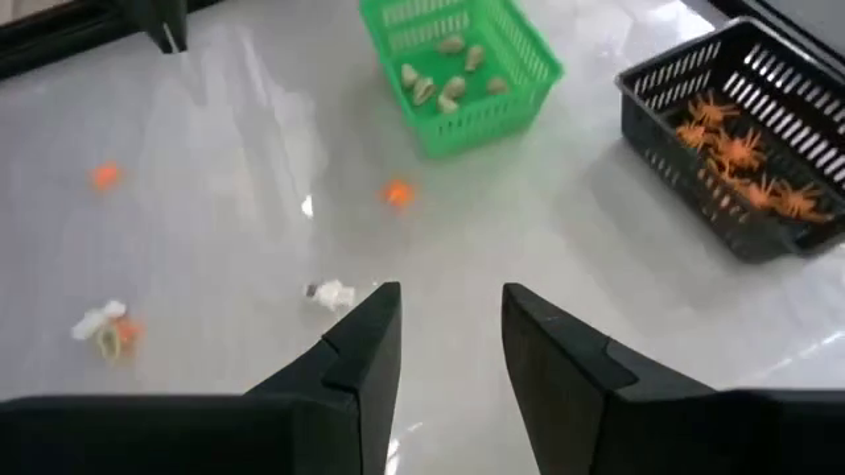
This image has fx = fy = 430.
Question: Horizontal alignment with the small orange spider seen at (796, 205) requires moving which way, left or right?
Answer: Right.

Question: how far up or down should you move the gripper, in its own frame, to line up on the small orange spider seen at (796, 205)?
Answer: Down: 0.023 metres.

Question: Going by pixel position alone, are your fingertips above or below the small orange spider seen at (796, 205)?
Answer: Below.

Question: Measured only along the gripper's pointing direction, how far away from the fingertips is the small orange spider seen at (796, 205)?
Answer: 0.172 metres.

